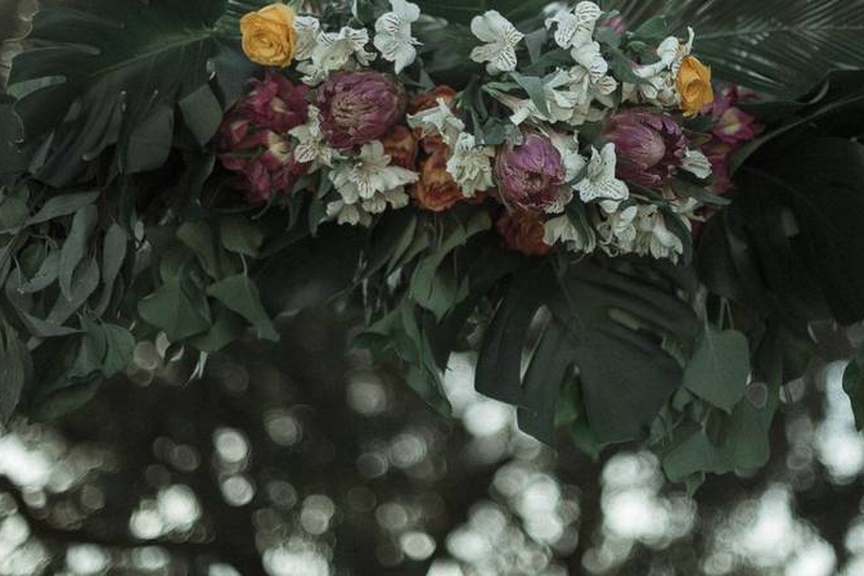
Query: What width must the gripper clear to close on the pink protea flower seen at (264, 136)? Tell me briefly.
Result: The pink protea flower seen at (264, 136): about 0.11 meters.
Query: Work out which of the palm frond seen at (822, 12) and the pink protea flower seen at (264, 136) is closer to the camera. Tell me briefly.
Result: The pink protea flower is closest.
